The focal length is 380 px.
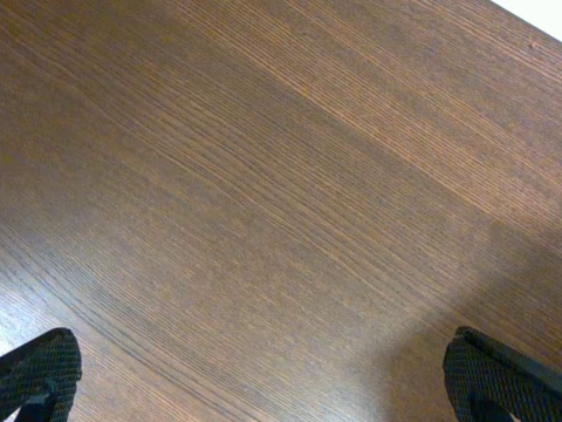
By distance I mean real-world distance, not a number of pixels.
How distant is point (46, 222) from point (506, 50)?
0.416 meters

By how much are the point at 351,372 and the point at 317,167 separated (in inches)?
6.83

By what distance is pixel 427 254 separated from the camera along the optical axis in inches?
12.47

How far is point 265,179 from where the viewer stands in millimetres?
320

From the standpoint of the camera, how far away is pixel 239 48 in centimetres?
32.1

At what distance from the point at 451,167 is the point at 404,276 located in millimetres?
98

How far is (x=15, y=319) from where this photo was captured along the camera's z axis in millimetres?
325

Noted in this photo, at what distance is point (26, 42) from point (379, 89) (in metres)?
0.310

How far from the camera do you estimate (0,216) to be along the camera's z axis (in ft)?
1.067

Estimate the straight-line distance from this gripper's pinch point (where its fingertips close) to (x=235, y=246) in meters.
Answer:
0.228

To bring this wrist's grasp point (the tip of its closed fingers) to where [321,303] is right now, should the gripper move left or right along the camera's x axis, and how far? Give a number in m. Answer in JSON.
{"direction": "right", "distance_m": 0.037}

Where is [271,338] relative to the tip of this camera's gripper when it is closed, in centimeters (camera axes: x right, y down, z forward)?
(-0.5, 7.3, 22.5)

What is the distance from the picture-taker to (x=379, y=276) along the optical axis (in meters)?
0.318

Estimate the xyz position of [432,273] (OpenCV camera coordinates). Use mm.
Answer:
(125, 52, 317)

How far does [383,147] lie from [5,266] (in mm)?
344

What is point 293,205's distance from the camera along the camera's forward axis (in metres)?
0.320

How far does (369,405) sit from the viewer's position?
31.8 cm

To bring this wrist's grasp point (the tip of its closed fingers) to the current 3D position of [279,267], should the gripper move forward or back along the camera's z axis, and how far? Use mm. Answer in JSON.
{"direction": "forward", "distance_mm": 225}

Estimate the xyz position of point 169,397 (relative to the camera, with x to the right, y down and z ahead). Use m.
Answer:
(-0.096, 0.161, 0.322)

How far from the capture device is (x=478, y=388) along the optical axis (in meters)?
0.083

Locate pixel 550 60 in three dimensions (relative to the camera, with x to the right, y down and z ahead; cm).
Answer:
(22.0, -12.3, 31.5)

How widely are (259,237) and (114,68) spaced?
19.2 cm
